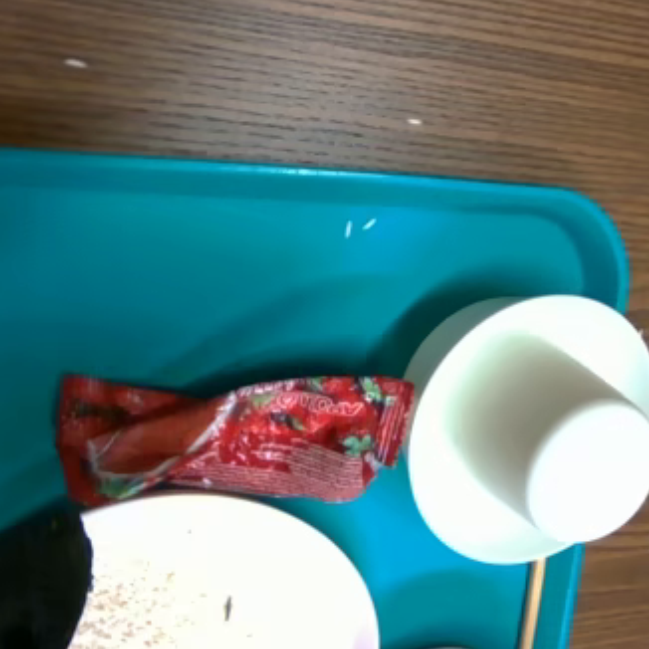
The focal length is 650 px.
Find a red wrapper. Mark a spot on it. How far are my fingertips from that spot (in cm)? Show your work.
Where the fingertips would meet: pixel (394, 541), depth ≈ 9.5 cm
Red wrapper: pixel (293, 438), depth ≈ 26.1 cm
Forward = object depth − fingertip depth = 26.1 − 9.5 = 16.6 cm
Right of the fingertips ≈ -4.2 cm
Down from the fingertips ≈ 1.7 cm
Straight-line distance = √(forward² + right² + down²) = √(16.6² + (-4.2)² + 1.7²) = 17.2 cm
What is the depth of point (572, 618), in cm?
37.3
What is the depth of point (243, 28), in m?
0.24
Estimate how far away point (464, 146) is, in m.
0.28
